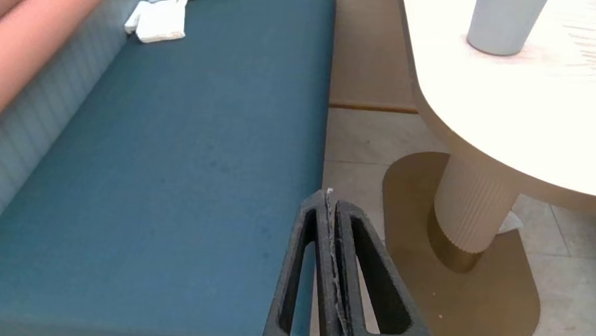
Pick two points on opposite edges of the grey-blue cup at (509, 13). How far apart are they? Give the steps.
Physical size ≈ 6.3 cm
Edges: (475, 4), (536, 20)
Apparent size = sqrt((536 - 475)^2 + (20 - 4)^2) = 63 px
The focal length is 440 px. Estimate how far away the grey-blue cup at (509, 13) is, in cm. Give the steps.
Depth = focal length * physical size / apparent size = 440 * 6.3 / 63 = 44.0 cm
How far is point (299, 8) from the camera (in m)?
1.18
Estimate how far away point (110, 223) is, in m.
0.66
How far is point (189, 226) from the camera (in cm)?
66.1
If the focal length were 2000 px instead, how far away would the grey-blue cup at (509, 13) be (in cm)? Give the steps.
Depth = focal length * physical size / apparent size = 2000 * 6.3 / 63 = 200.0 cm
